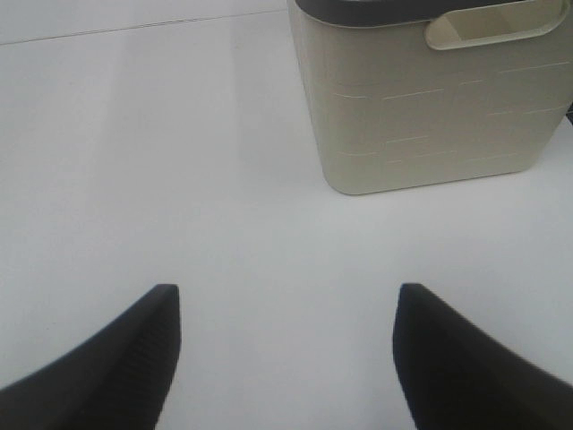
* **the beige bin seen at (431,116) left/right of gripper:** right
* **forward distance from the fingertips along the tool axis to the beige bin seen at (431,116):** 25.3cm
